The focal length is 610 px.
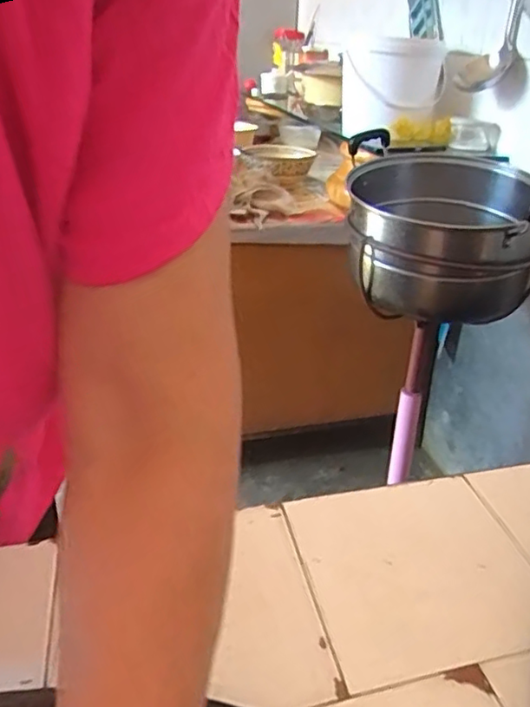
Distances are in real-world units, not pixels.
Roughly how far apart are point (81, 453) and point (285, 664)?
17.3 centimetres

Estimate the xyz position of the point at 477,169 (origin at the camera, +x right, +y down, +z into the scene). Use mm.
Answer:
(366, -317, 1009)

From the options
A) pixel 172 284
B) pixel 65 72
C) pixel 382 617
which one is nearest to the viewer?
pixel 65 72

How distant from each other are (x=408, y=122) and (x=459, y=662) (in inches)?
45.97

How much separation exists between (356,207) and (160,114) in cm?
71.9

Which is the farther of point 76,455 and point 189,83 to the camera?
point 76,455

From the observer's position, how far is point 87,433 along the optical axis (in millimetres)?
259

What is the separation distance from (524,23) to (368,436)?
3.195ft

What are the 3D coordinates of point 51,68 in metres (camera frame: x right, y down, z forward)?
(-0.066, -0.088, 0.189)

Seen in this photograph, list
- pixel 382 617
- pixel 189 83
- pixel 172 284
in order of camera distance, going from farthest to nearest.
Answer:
pixel 382 617 → pixel 172 284 → pixel 189 83

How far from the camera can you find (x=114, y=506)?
0.821 ft

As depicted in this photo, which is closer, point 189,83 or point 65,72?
point 65,72

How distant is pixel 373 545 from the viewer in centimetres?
41.7

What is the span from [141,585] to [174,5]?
212mm

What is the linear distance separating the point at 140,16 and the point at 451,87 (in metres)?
1.242

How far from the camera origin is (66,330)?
0.844 ft

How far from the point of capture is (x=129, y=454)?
0.822 ft

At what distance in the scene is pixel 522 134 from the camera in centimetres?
114.0

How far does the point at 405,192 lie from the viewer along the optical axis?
3.271 ft

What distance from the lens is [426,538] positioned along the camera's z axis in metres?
0.422

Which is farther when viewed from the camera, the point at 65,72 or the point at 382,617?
the point at 382,617

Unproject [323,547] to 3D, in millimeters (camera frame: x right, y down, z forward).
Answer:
(40, 131, 416)

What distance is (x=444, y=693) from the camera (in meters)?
0.325
